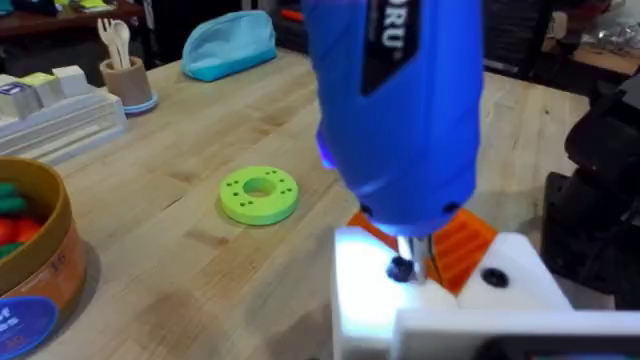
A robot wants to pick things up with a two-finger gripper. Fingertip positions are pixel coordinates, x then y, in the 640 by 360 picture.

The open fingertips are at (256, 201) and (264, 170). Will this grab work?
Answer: Yes

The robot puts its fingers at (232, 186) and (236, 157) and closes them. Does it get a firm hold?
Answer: No

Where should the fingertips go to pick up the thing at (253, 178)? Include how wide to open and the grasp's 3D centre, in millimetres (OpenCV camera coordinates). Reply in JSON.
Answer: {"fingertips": [[257, 195], [295, 229]], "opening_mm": 71, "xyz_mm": [-47, 32, 407]}

